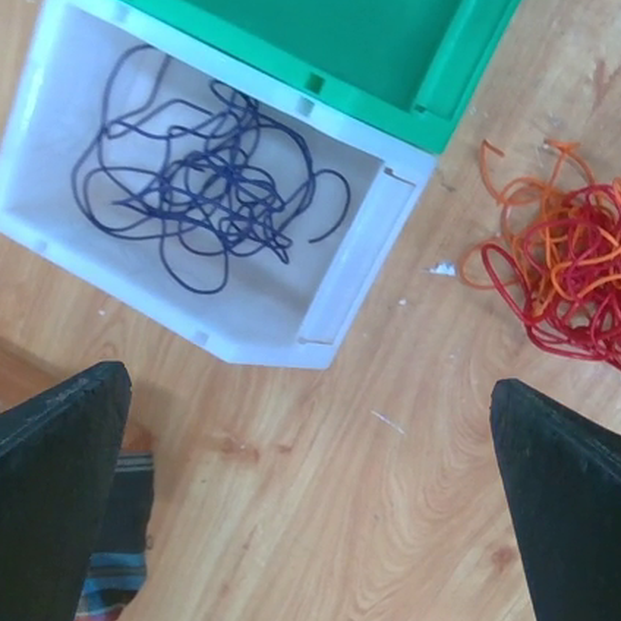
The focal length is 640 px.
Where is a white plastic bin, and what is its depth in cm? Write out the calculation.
Position in the image: (274, 320)
Opposite edges: (15, 102), (373, 280)
Size in pixels = √((373 − 15)² + (280 − 102)²) = 400 px
Physical size ≈ 18.5 cm
Depth = focal length × physical size ÷ size in pixels = 640 × 18.5 ÷ 400 = 29.6 cm
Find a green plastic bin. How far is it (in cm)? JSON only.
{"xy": [369, 22], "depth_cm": 31.3}
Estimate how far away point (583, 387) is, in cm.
33.3
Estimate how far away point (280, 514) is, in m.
0.39
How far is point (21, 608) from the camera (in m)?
0.10
